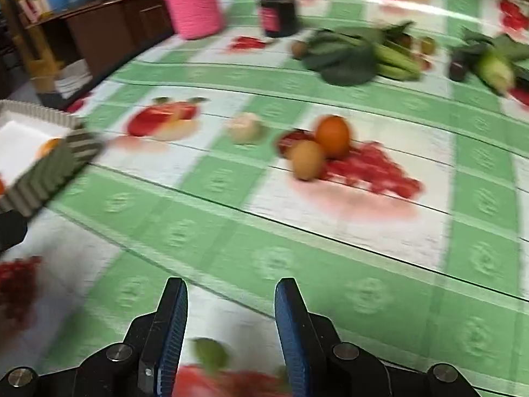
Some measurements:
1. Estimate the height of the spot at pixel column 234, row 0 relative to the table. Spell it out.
Two centimetres.
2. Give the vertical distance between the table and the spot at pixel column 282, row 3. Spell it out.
Five centimetres.
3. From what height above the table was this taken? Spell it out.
Seventeen centimetres.
